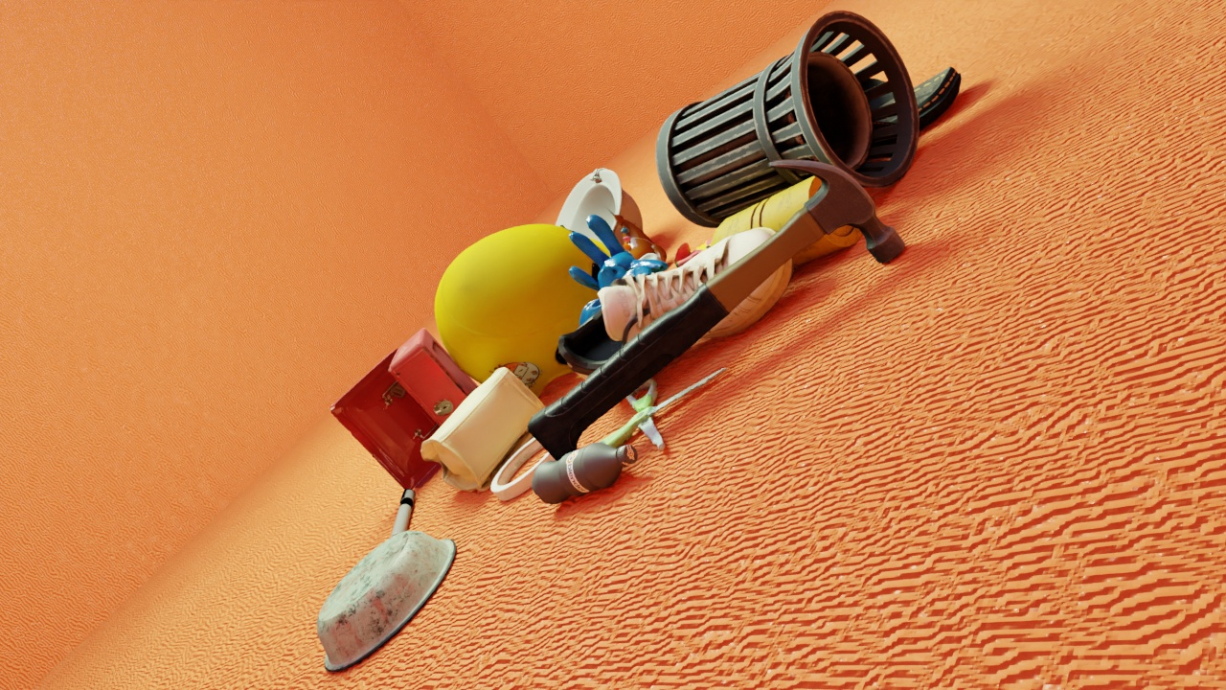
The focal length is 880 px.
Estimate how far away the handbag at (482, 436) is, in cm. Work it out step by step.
Opposite edges: (529, 388), (443, 478)
Actual span across the view: about 13.7 cm
Apparent span = sqrt((529 - 443)^2 + (478 - 388)^2) = 124 px
Depth = focal length * actual span / apparent span = 880 * 13.7 / 124 = 97.2 cm
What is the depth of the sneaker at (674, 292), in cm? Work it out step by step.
Opposite edges: (560, 353), (791, 261)
Actual span across the view: about 22.4 cm
Apparent span = sqrt((791 - 560)^2 + (353 - 261)^2) = 249 px
Depth = focal length * actual span / apparent span = 880 * 22.4 / 249 = 79.2 cm
